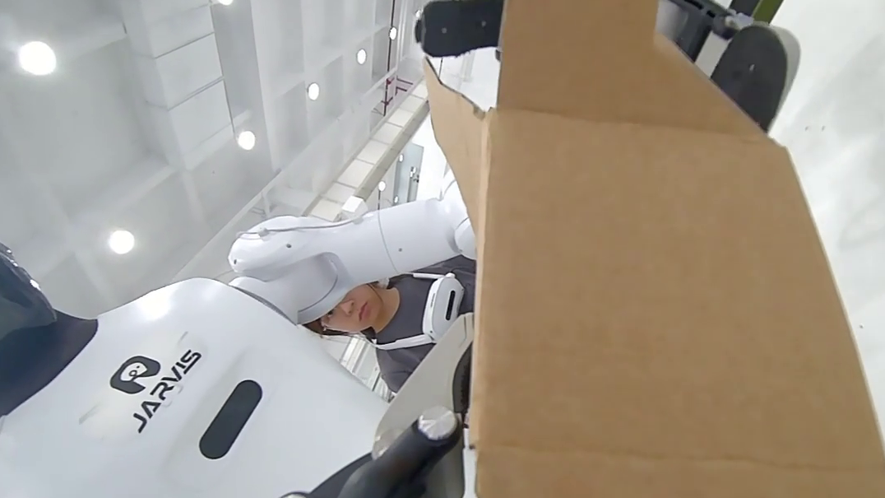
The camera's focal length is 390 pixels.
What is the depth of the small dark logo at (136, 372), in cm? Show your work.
Actual span ~ 3.0 cm
Endpoints: (121, 391), (148, 358)
Span in pixels = sqrt((148 - 121)**2 + (391 - 358)**2) = 43 px
Distance from the camera = focal length * actual span / span in pixels = 390 * 3.0 / 43 = 27.2 cm
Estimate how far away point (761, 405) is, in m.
0.064
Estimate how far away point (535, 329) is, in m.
0.070
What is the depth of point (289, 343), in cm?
39.0
